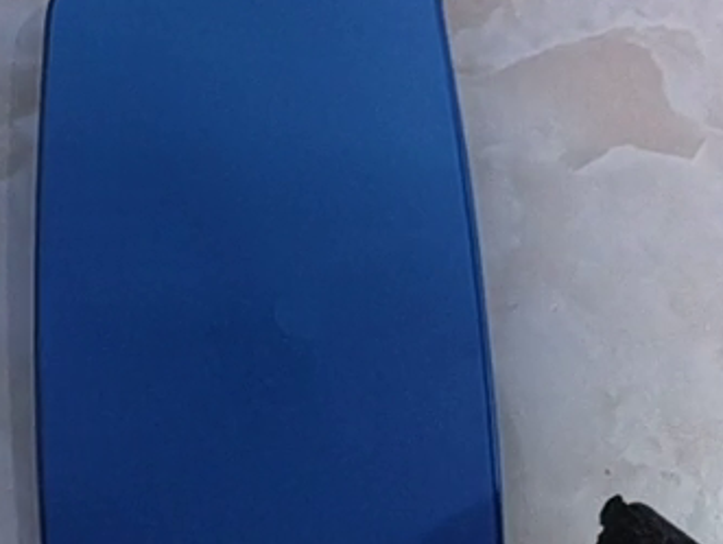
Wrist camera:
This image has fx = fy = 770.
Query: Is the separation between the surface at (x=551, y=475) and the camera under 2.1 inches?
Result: no
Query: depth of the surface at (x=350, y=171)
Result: 4.8 inches
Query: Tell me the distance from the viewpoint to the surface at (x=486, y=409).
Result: 4.5 inches
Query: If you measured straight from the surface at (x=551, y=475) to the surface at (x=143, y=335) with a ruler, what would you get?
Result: 2.8 inches
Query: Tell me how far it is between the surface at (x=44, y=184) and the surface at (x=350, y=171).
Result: 2.0 inches
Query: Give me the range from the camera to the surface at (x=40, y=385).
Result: 4.3 inches
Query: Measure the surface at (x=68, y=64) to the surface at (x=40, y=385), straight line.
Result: 2.1 inches
